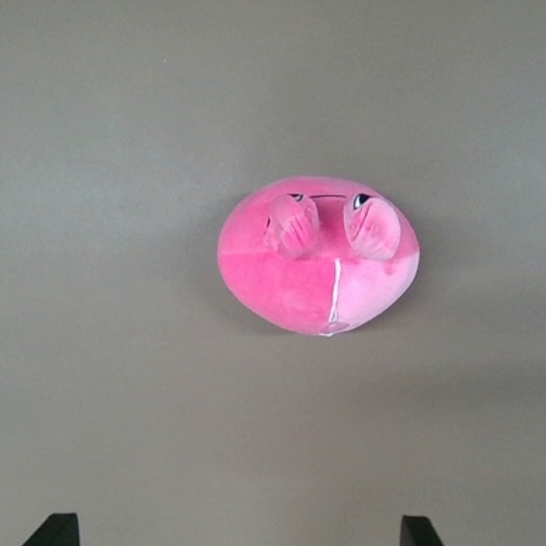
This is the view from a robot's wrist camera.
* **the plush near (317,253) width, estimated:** 6 inches.
